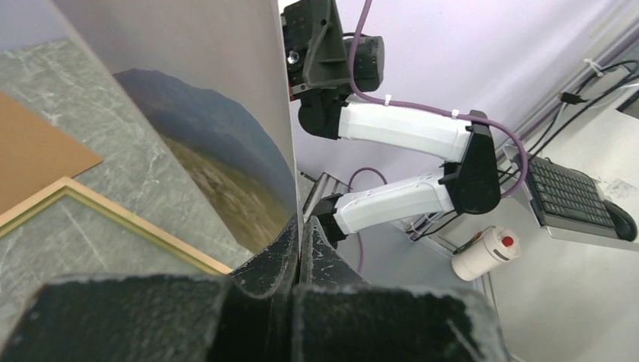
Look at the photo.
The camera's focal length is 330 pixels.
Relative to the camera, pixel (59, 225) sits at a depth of 49.5 centimeters.
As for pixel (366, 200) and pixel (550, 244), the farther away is pixel (550, 244).
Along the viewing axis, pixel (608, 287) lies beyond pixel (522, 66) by 47.5 centimeters.
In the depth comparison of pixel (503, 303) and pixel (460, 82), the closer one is pixel (460, 82).
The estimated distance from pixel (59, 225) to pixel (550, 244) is 134.8 centimeters.
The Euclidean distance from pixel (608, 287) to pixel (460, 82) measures 102.9 centimeters.
